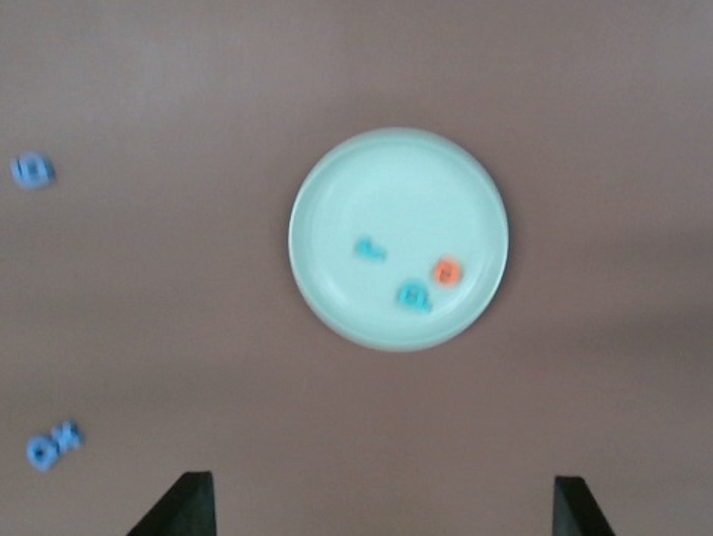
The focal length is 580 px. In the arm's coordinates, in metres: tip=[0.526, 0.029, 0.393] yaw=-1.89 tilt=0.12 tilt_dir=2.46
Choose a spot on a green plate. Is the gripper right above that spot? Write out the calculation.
Green plate: at (399, 238)
Where the gripper would land: (428, 248)
Gap right in the picture ≈ -0.028 m
Gap up in the picture ≈ 0.011 m
Picture right, in the arm's axes = (cos(yaw), sin(yaw)) = (cos(-1.89), sin(-1.89)) = (-0.314, -0.949)
Picture up, in the arm's axes = (-sin(yaw), cos(yaw)) = (0.949, -0.314)
Move = gap right × picture right + gap up × picture up = -0.028 × (-0.314, -0.949) + 0.011 × (0.949, -0.314) = (0.019, 0.023) m
New position = tip + move = (0.526, 0.029) + (0.019, 0.023) = (0.545, 0.052) m
Distance to move = √(0.019² + 0.023²) = 0.030 m
Lined up (within 0.02 m)? 0.030 ≥ 0.02, so no
